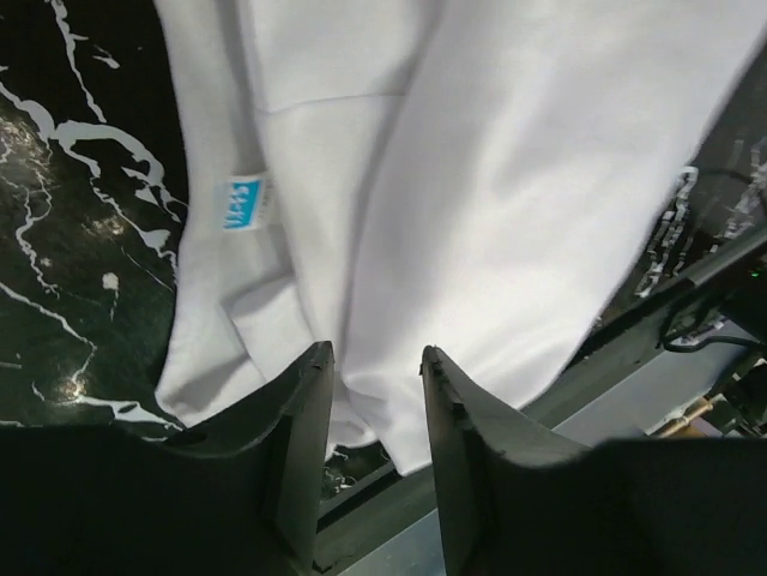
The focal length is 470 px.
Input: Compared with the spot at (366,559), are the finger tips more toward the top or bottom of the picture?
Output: top
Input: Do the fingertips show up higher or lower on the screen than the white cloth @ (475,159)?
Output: lower
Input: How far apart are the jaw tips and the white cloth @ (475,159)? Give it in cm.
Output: 6.7
